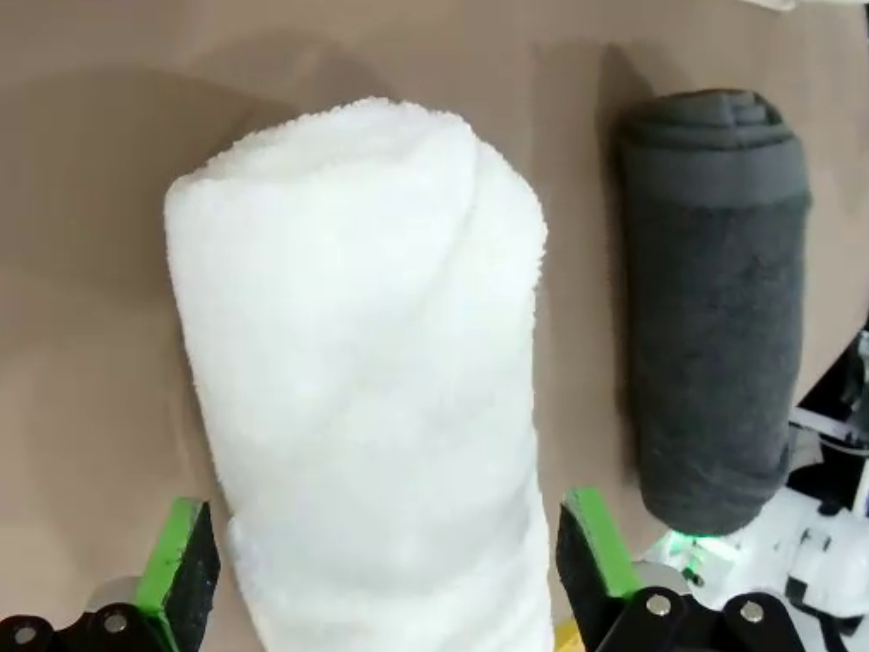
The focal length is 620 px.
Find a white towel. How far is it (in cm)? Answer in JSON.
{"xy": [363, 411], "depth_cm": 11.7}
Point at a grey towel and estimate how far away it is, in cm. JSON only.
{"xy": [712, 308], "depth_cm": 21.4}
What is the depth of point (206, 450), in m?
0.17
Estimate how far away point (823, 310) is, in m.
0.44
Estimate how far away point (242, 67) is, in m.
0.15
